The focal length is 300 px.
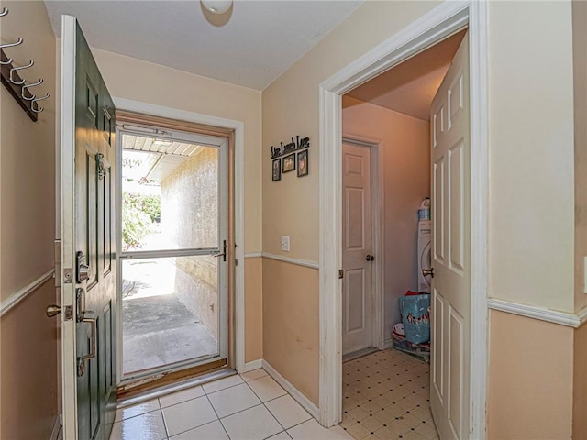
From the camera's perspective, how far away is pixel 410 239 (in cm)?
327

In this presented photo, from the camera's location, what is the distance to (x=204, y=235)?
2656mm

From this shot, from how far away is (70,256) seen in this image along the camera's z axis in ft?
3.64

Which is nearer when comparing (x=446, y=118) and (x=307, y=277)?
(x=446, y=118)

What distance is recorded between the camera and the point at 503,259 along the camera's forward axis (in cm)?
105

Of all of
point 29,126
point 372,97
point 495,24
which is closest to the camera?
point 495,24

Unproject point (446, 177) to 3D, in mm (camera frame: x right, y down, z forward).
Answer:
(839, -234, 1629)

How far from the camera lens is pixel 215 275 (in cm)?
270

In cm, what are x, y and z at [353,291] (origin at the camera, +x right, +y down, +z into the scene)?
(60, 72, 297)

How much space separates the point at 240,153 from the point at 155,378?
6.39 ft

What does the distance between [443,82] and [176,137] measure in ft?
6.50

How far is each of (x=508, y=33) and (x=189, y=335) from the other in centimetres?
291

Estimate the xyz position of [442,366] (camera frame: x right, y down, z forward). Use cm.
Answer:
(85, 83, 168)

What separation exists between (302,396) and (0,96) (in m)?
2.27

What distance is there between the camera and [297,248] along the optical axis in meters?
2.18

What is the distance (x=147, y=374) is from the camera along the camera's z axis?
236cm

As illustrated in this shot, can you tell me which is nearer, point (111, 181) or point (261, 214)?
point (111, 181)

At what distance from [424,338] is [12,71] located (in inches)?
131

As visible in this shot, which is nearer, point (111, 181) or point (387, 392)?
point (111, 181)

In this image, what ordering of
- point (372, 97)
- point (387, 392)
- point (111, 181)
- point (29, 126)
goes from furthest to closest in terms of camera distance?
point (372, 97) → point (387, 392) → point (111, 181) → point (29, 126)

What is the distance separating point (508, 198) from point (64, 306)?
1.65m

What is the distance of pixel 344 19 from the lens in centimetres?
173

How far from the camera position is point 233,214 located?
2.59 metres
